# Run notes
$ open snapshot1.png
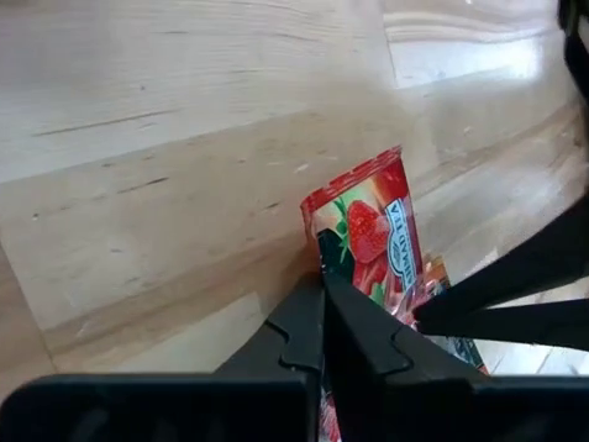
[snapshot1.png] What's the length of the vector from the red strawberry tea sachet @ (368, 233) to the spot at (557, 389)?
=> approx. 9.4 centimetres
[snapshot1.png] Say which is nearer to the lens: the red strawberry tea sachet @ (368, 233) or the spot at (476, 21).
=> the red strawberry tea sachet @ (368, 233)
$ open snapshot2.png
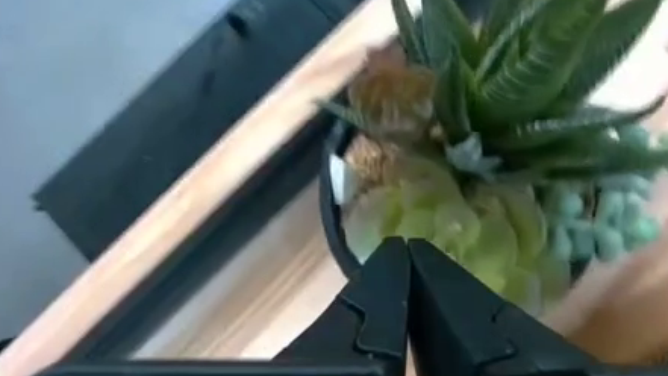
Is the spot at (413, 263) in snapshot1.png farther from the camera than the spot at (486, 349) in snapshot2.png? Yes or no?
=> yes
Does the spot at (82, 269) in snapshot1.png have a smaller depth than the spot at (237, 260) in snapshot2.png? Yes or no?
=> yes
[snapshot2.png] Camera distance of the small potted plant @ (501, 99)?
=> approx. 12.0 centimetres
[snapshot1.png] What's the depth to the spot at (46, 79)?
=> approx. 7.9 centimetres
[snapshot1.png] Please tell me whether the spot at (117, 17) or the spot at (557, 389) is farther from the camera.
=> the spot at (117, 17)
